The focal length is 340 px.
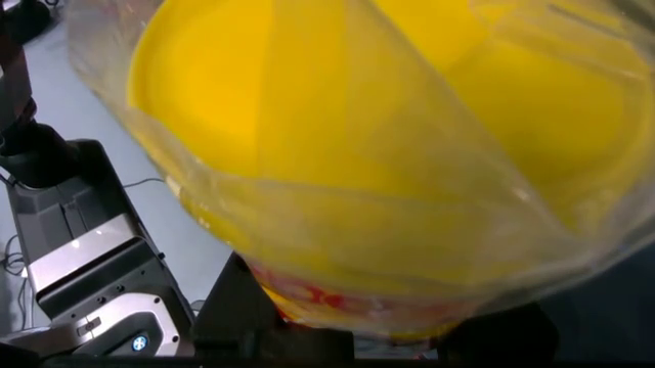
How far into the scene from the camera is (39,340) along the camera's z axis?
1.418 ft

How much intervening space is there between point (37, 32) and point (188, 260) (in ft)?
7.691

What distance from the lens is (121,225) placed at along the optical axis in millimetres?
506

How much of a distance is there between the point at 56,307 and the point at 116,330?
9.7 cm

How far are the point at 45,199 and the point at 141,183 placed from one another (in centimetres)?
113.2

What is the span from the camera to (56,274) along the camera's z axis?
0.470 m

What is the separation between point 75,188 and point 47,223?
0.064 meters

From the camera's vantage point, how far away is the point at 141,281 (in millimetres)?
484

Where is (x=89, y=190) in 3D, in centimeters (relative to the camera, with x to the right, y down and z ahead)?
(-38.0, 0.9, 54.4)

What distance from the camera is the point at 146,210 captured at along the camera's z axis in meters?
1.504

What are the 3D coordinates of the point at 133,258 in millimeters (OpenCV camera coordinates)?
(-280, 107, 494)

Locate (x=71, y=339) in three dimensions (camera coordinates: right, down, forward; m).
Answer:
(-0.331, 0.203, 0.441)

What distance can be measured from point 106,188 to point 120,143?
4.421ft

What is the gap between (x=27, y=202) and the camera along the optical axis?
535 millimetres

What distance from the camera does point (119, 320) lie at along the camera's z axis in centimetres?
45.1

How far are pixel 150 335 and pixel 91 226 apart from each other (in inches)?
7.64

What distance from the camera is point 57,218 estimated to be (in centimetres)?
51.9

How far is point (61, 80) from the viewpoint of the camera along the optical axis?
6.745ft
